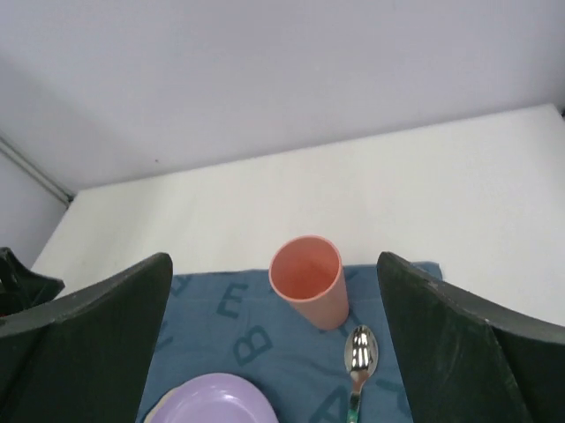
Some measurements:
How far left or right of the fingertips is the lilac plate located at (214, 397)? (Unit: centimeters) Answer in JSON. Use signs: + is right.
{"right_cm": -8.7}

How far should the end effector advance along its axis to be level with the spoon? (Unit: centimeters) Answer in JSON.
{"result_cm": 6.2}

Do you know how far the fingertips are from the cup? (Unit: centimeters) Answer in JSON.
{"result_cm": 33.4}

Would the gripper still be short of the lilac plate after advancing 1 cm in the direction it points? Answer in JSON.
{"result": true}

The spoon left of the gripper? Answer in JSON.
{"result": false}

